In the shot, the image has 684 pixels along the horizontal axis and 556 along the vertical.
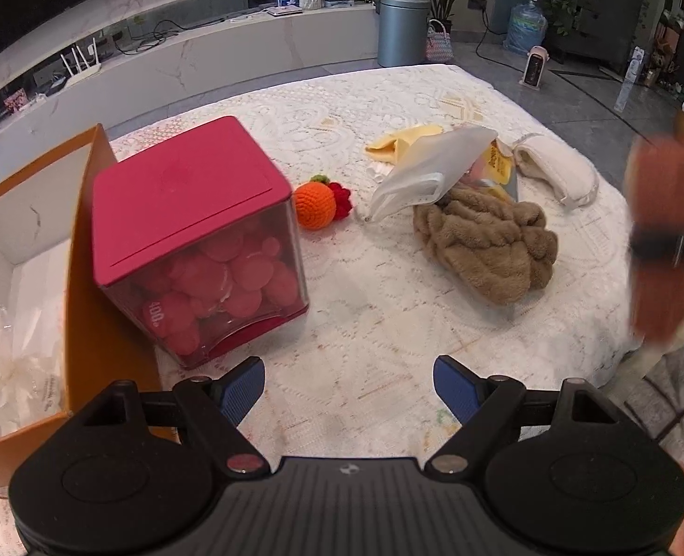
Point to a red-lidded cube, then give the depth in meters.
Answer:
(192, 242), 0.161 meters

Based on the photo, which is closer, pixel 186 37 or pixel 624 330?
pixel 624 330

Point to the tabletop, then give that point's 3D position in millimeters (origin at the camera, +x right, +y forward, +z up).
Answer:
[347, 322], at (4, 263, -34)

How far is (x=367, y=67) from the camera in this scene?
1.52 metres

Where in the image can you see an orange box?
(80, 266)

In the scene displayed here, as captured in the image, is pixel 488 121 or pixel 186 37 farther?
pixel 186 37

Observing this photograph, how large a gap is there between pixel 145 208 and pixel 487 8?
2.62 meters

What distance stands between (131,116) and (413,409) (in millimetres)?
1767

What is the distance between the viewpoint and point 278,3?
1360mm

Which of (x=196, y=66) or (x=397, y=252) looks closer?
(x=397, y=252)

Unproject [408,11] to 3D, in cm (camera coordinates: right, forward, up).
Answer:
(29.7, 123.0, 122.5)

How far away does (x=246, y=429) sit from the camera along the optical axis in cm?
21.6

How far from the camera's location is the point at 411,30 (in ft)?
4.31

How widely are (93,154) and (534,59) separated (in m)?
1.92

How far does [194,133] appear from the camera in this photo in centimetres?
20.8

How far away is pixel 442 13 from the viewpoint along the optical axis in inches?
59.00

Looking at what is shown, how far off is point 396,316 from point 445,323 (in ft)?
0.13

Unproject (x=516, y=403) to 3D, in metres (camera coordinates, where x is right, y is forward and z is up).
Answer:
(0.045, 0.077, -0.032)

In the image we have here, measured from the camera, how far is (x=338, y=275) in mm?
290

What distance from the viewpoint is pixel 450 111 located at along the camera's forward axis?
46.3 centimetres
